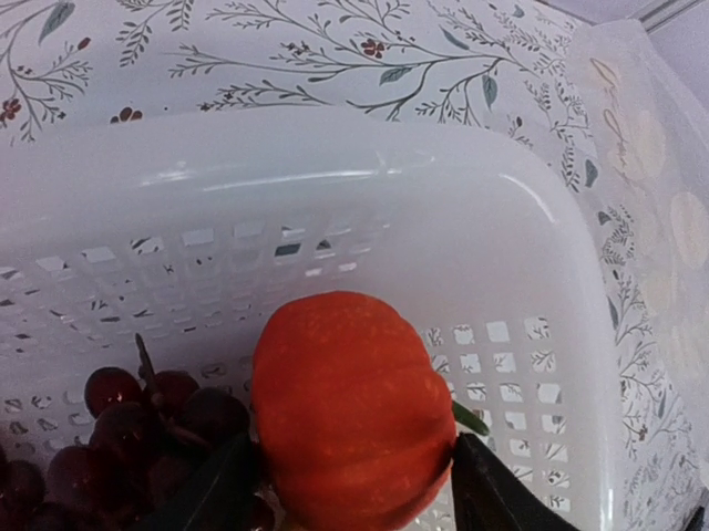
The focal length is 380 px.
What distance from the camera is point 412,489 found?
0.254 feet

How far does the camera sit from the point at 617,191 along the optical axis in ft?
0.931

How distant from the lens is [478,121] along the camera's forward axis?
8.88 inches

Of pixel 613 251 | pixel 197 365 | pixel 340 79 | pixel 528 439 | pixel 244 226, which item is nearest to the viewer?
pixel 244 226

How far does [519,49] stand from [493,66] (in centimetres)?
5.3

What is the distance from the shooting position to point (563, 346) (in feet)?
0.295

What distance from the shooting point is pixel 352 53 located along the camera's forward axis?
0.199 meters

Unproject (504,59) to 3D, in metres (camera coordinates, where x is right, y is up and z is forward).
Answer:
(0.121, 0.159, 0.252)

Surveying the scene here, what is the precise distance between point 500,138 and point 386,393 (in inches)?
2.60

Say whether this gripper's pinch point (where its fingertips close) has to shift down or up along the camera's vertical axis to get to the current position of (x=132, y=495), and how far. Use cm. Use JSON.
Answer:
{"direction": "down", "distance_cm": 2.0}

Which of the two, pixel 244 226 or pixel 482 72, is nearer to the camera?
pixel 244 226

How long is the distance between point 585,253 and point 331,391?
7.3cm

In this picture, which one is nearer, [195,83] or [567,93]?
[195,83]

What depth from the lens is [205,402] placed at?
107mm

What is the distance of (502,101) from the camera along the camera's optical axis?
239mm

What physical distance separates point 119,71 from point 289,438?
0.185 metres

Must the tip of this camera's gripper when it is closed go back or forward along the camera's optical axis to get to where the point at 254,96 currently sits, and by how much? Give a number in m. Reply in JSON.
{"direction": "forward", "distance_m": 0.080}

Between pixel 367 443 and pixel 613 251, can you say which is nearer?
pixel 367 443

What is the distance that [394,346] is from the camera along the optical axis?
0.309 ft

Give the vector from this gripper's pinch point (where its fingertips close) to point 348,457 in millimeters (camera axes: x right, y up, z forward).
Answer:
(-1, 9, -18)

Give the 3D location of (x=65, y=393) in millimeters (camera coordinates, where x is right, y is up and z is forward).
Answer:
(-121, -56, 122)

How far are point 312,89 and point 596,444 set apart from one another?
0.199 metres

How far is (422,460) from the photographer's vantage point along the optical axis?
0.262ft

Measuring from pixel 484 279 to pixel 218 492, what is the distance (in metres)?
0.088

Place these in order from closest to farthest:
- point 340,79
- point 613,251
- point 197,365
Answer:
1. point 197,365
2. point 340,79
3. point 613,251

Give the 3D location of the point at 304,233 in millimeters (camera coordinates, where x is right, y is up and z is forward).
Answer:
(-10, 6, 83)

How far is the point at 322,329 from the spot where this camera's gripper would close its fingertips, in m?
0.035
